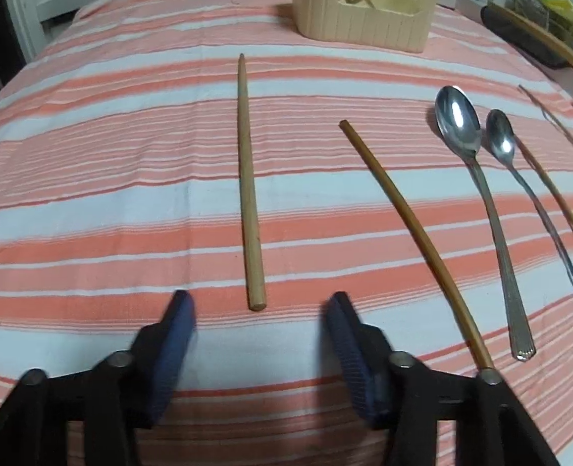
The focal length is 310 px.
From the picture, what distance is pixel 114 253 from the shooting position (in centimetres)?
13.1

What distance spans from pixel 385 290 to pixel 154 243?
4.22 inches

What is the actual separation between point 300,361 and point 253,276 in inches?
1.59

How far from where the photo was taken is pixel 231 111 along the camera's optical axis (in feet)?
0.655

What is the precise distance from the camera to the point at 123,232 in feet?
0.451

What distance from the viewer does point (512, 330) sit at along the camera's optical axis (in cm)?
12.0

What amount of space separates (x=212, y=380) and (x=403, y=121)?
207 mm

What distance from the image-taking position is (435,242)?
5.81 inches

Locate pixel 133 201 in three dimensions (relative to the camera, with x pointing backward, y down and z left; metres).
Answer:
(-0.149, -0.016, 0.080)

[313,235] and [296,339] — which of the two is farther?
[313,235]

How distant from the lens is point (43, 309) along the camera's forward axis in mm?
109

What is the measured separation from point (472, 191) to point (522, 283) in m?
0.066

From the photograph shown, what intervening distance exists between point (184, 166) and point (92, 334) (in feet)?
0.337

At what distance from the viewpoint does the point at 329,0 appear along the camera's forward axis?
0.255 m

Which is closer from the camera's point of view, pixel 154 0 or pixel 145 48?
pixel 145 48

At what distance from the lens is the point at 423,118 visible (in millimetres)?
215

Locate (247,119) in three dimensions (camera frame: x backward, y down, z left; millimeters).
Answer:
(-194, -74, 25)

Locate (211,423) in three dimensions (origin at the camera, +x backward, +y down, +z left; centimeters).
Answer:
(-9.4, 6.9, 2.5)

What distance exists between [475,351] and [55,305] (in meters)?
0.192

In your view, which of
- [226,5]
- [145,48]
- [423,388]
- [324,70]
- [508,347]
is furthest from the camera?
[226,5]

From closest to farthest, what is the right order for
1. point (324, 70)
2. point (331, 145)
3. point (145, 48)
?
point (331, 145), point (324, 70), point (145, 48)

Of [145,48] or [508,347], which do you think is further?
[145,48]

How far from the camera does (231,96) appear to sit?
8.27 inches
